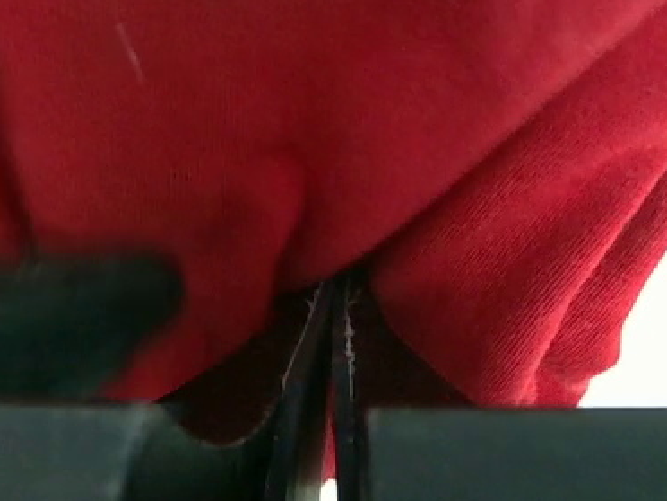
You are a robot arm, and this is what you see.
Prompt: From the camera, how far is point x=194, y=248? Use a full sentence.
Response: Point x=194, y=248 has a depth from the camera of 13.1cm.

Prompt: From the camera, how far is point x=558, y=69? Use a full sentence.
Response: Point x=558, y=69 has a depth from the camera of 10.7cm.

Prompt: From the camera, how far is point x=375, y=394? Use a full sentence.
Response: Point x=375, y=394 has a depth from the camera of 8.5cm.

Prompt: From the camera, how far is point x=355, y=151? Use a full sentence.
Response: Point x=355, y=151 has a depth from the camera of 11.8cm.

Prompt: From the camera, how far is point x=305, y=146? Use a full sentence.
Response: Point x=305, y=146 has a depth from the camera of 11.9cm.

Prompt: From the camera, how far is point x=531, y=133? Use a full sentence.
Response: Point x=531, y=133 has a depth from the camera of 11.5cm.

